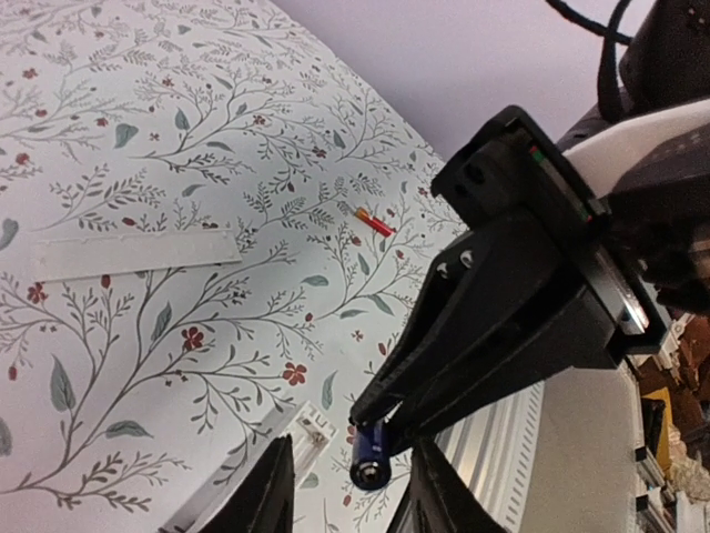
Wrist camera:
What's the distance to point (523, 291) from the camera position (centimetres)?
9.9 centimetres
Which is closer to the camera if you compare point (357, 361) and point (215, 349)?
Point (215, 349)
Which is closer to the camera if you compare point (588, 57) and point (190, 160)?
Point (190, 160)
